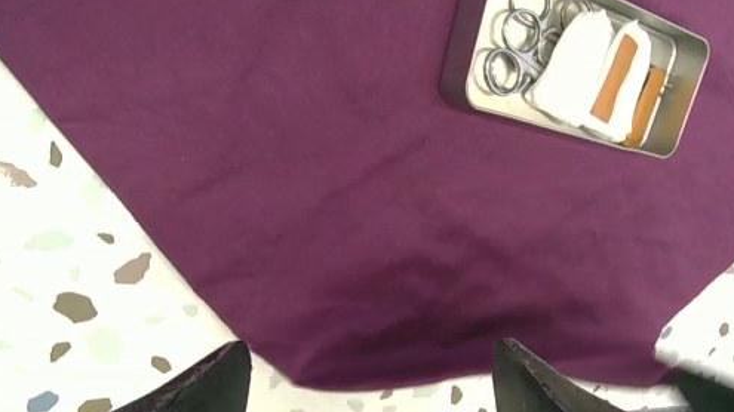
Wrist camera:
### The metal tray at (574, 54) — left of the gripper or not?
no

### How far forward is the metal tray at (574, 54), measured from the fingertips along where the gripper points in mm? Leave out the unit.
260

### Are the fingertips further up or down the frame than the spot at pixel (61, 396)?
up

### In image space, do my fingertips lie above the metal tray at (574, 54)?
no

